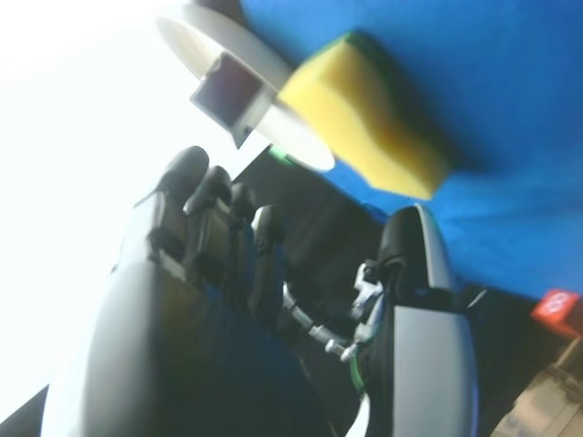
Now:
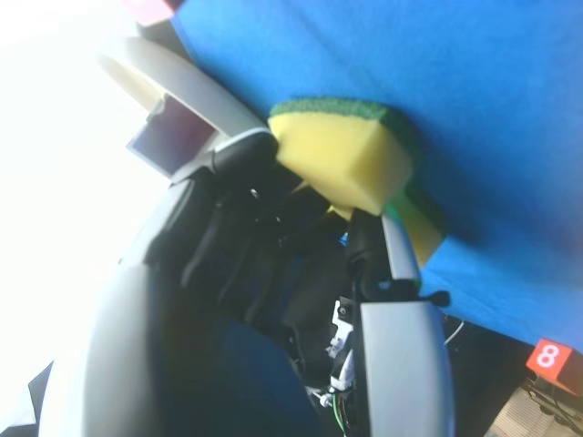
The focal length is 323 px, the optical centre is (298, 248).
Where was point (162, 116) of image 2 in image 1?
[219, 72]
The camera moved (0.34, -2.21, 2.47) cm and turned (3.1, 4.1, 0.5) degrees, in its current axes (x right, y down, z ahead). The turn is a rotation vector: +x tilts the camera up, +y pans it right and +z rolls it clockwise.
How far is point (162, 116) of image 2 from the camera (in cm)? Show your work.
Match in image 1: (219, 72)
Lens distortion: too large to triangulate
Depth by eye ≈ 11.8 cm
